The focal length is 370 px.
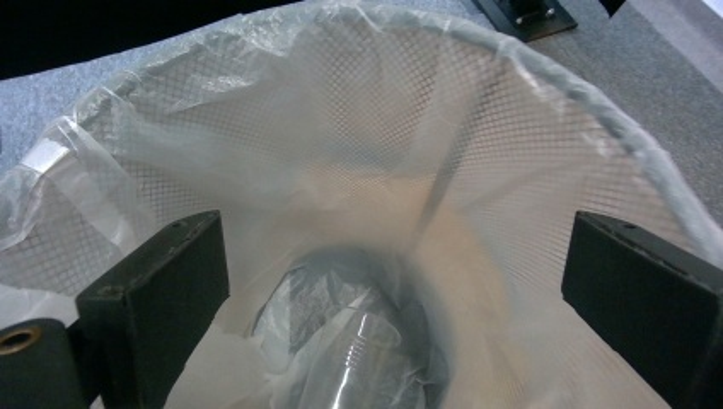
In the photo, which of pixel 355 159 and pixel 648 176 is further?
pixel 355 159

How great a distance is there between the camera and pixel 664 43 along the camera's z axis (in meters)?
1.36

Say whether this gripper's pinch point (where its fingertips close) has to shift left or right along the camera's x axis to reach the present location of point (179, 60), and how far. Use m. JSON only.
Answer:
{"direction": "left", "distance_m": 0.079}

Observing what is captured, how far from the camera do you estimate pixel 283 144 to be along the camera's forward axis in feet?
0.68

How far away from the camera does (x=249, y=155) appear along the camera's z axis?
19.8 centimetres

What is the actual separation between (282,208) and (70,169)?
138 millimetres

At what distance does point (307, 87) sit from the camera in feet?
0.58

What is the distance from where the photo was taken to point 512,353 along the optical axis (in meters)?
0.22

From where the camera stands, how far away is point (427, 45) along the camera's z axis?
0.516ft

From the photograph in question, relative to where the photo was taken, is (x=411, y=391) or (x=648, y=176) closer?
(x=648, y=176)

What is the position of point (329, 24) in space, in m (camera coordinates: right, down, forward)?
(-0.013, -0.076, 0.156)

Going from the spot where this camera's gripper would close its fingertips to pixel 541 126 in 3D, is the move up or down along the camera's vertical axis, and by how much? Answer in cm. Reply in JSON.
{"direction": "up", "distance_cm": 3.8}

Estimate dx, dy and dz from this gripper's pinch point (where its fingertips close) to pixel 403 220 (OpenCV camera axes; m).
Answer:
(0.025, 0.007, 0.183)

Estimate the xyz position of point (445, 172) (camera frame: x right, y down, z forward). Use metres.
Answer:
(0.050, -0.018, 0.220)

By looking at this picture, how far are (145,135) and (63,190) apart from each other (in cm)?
3.5

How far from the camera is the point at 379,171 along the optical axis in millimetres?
250

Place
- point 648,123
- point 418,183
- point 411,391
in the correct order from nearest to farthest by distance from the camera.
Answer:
1. point 418,183
2. point 411,391
3. point 648,123

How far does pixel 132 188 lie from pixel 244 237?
0.10 meters

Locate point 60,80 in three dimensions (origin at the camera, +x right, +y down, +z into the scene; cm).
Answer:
(-101.5, -41.6, 124.3)

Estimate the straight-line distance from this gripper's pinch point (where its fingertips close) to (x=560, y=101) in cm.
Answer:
8.4

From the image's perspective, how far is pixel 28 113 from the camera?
119.3 centimetres

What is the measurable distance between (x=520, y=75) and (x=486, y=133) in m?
0.04

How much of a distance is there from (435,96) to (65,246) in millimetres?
163

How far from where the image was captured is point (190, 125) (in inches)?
6.32

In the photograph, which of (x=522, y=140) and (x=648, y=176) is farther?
(x=522, y=140)

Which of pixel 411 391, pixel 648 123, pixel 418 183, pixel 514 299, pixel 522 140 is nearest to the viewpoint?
pixel 522 140

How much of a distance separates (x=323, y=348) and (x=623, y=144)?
0.29 meters
